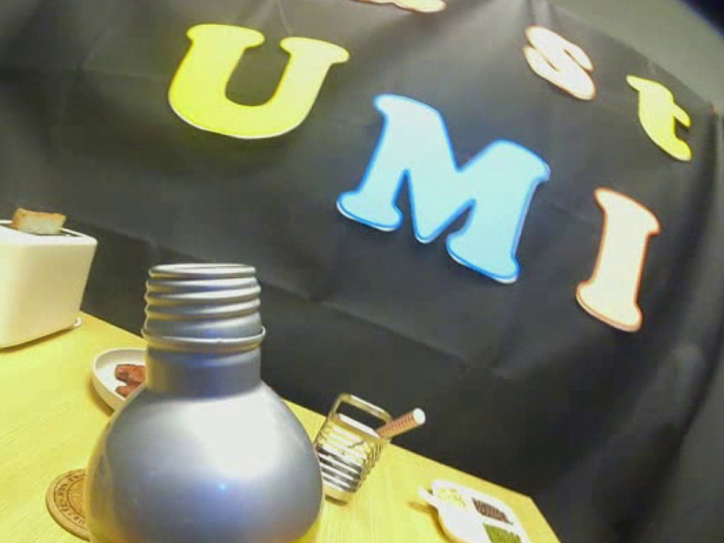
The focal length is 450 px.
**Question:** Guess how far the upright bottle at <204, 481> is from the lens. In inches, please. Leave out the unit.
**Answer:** 3.0

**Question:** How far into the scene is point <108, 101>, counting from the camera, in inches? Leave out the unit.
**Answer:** 31.1

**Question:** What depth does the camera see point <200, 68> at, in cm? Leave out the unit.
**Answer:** 79.4

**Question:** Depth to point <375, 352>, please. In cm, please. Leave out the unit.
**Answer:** 74.9

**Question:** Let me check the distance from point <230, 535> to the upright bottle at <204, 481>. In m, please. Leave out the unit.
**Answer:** 0.015

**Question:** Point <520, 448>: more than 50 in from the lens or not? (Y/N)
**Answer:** N

